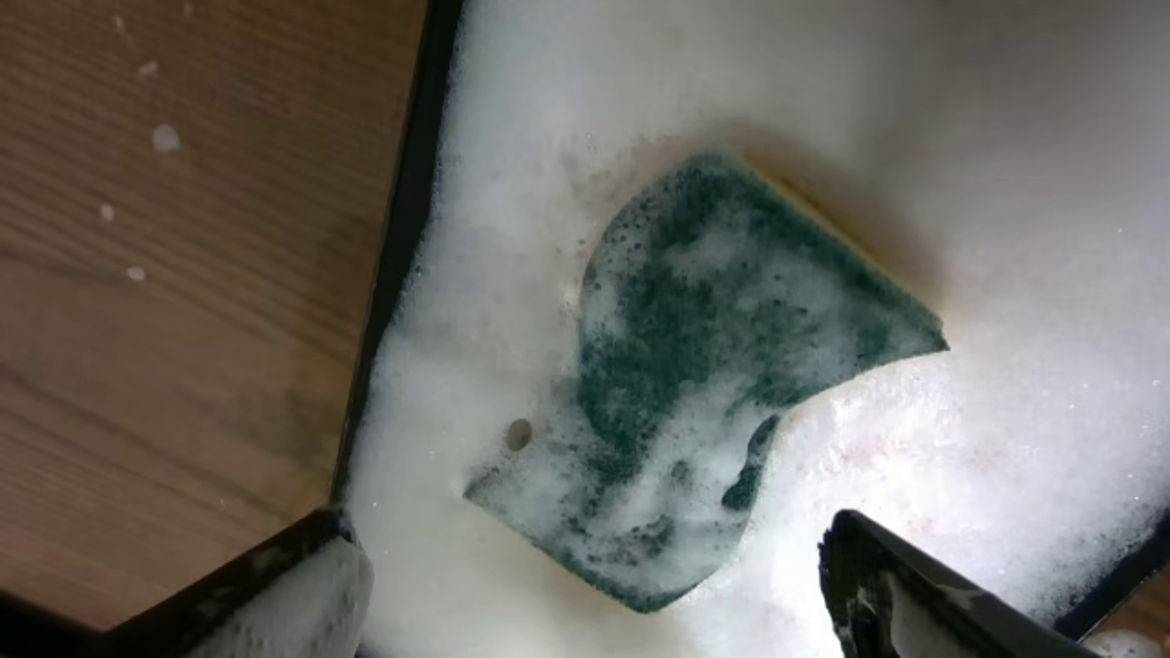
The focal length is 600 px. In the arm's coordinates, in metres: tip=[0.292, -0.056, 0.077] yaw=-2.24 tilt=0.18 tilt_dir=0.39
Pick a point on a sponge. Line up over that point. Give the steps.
Sponge: at (741, 313)
Where the gripper would land: (629, 351)
Error right in the picture ≈ 0.029 m
Error up in the picture ≈ 0.015 m
Picture right, in the arm's axes = (cos(yaw), sin(yaw)) = (cos(-2.24), sin(-2.24)) = (-0.620, -0.784)
Picture up, in the arm's axes = (-sin(yaw), cos(yaw)) = (0.784, -0.620)
Move = error right * picture right + error up * picture up = 0.029 * (-0.620, -0.784) + 0.015 * (0.784, -0.620) = (-0.006, -0.032) m
Target = tip + move = (0.292, -0.056) + (-0.006, -0.032) = (0.286, -0.088) m
Distance to move = sqrt((-0.006)^2 + (-0.032)^2) = 0.033 m
Lined up before moving (within 0.02 m)? 0.033 >= 0.02, so no
